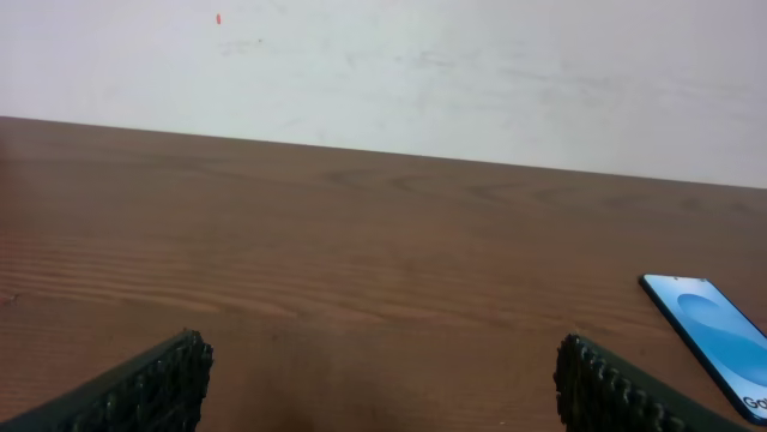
Which way should I jog the tool to line it up with the phone seen at 725,341, left or right?
Right.
What's the along-axis gap between the gripper tips and the phone seen at 725,341? Roughly is fine.
18 cm.
